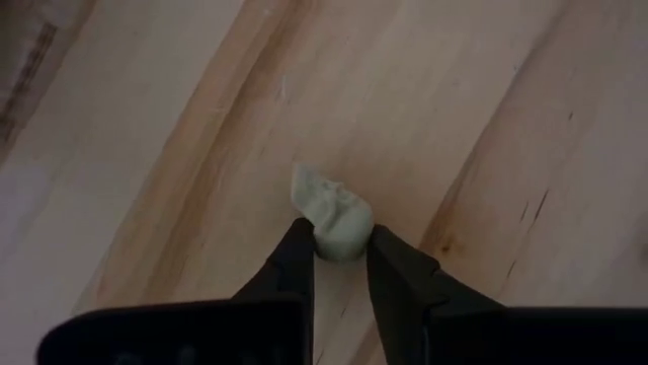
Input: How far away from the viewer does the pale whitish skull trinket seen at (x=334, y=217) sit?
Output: 9.7 centimeters.
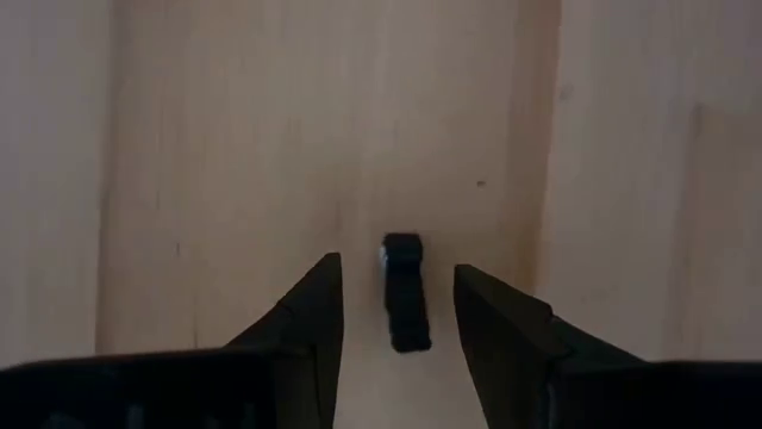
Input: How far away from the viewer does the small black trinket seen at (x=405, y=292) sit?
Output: 11.5 centimeters.
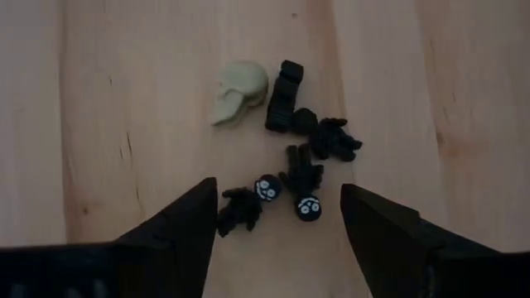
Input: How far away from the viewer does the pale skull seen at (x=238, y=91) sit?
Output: 12.0 centimeters.
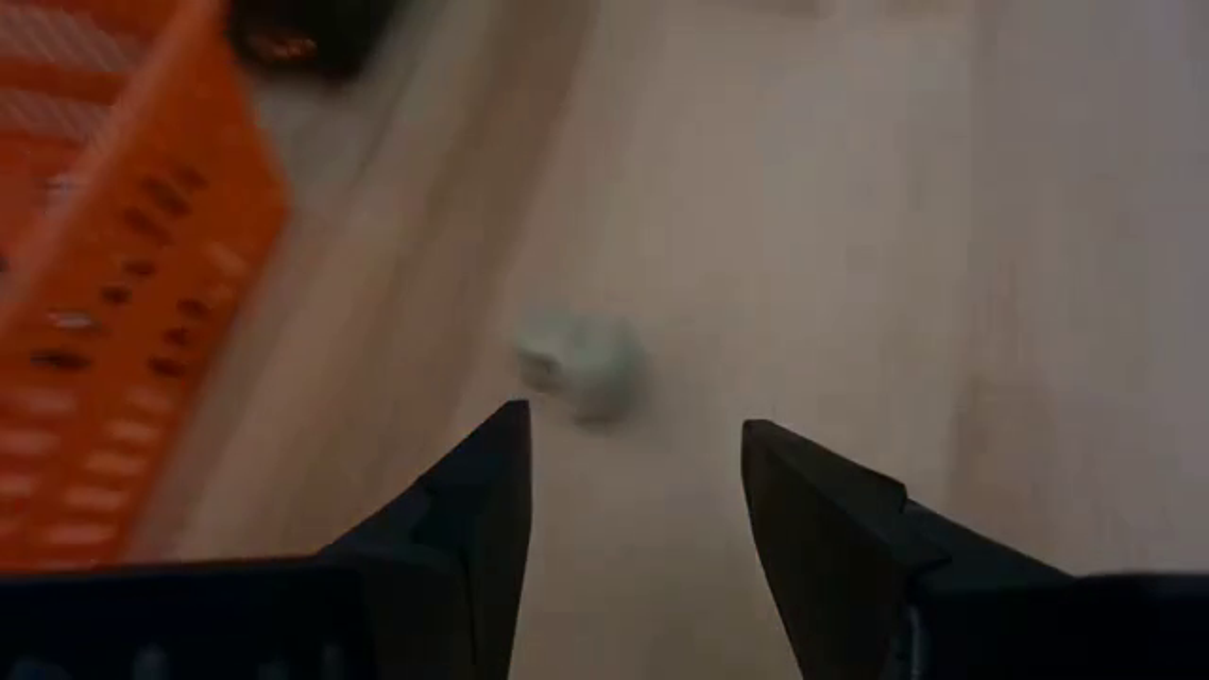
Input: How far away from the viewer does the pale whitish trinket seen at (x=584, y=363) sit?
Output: 14.0 centimeters.
